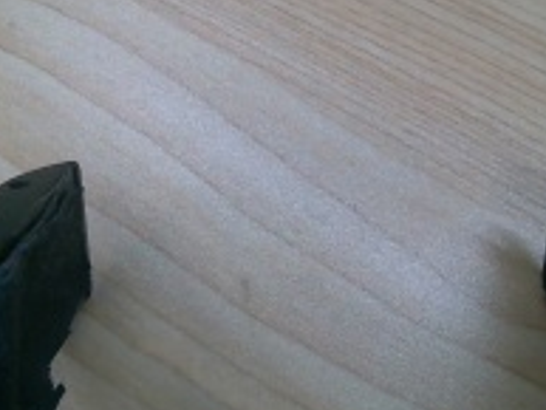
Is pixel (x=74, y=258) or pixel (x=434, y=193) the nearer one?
pixel (x=74, y=258)
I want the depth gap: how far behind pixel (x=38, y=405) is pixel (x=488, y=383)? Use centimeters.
2.9 centimeters
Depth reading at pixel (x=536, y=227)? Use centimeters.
11.0 centimeters
